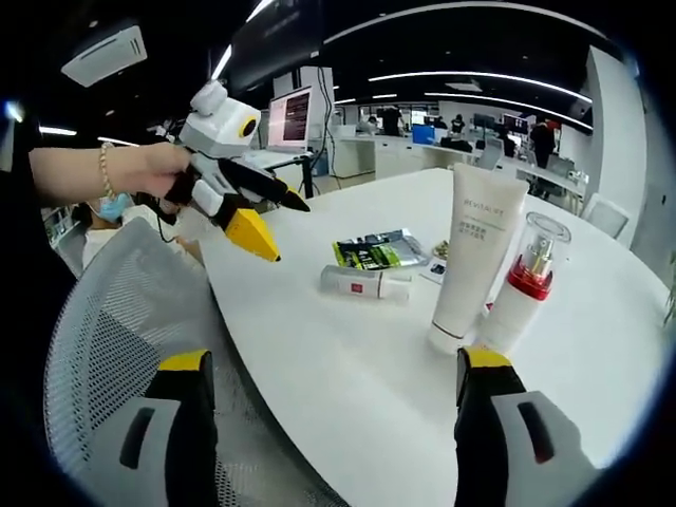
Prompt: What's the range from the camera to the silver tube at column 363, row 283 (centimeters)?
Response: 29.1 centimeters.

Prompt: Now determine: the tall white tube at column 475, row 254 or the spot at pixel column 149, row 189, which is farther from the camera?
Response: The spot at pixel column 149, row 189.

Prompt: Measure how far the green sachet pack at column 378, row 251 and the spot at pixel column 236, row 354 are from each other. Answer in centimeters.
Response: 28.1 centimeters.

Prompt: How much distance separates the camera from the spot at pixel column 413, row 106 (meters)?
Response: 4.578 meters.

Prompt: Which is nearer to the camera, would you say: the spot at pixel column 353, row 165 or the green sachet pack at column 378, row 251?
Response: The green sachet pack at column 378, row 251.

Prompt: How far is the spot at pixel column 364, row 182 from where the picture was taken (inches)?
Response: 138.5 inches.

